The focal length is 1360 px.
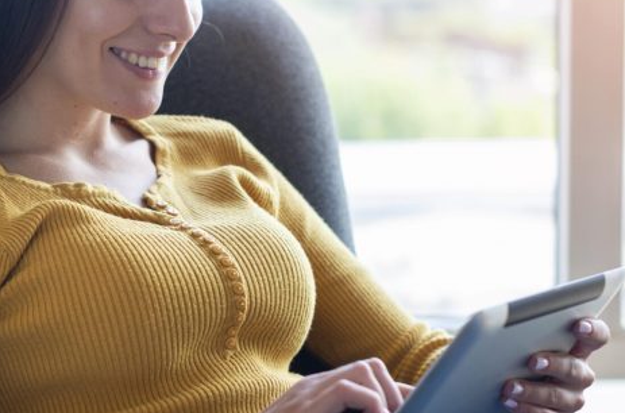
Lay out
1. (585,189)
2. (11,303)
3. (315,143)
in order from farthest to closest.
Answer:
(585,189) → (315,143) → (11,303)

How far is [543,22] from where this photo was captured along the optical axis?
2.12 meters

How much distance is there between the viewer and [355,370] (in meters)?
1.08

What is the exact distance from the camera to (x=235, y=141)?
1.51 m

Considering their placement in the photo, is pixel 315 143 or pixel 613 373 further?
pixel 613 373

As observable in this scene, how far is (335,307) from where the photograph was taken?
148cm

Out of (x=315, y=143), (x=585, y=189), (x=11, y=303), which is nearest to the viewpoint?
(x=11, y=303)

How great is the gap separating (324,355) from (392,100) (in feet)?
2.58

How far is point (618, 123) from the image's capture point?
1985mm

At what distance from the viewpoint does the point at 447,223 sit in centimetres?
231

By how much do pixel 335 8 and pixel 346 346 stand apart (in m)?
0.78

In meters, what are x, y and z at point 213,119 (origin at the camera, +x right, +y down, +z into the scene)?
(-0.11, -0.10, 1.56)

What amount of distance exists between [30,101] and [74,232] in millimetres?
181

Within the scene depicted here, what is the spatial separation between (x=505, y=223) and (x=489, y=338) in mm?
1256

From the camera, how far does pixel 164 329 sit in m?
1.19

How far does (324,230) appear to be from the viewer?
1528 millimetres

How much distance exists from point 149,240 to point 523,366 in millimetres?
350

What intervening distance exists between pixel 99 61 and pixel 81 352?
11.7 inches

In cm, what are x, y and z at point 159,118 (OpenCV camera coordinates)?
(-17, -10, 151)

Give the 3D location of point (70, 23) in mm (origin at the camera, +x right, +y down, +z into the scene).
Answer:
(-229, -173, 1280)

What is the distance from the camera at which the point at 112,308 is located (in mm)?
1172

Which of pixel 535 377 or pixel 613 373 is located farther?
pixel 613 373

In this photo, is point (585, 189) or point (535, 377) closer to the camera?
point (535, 377)
